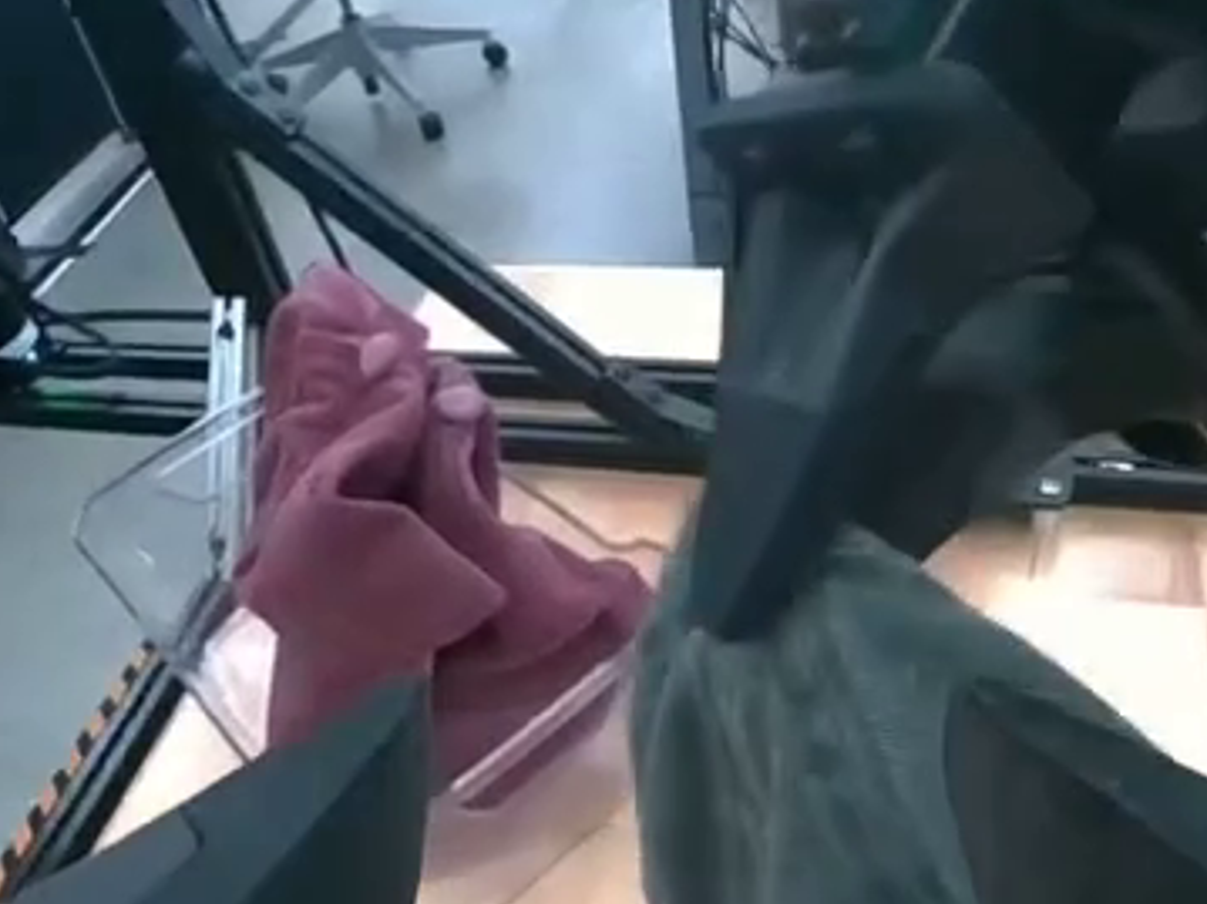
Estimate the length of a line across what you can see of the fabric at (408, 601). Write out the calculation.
True size: about 15.2 cm
Endpoints: (262, 427), (513, 726)
Apparent size = sqrt((513 - 262)^2 + (726 - 427)^2) = 390 px
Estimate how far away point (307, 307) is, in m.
0.411
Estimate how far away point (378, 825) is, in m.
0.094
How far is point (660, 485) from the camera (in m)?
0.612
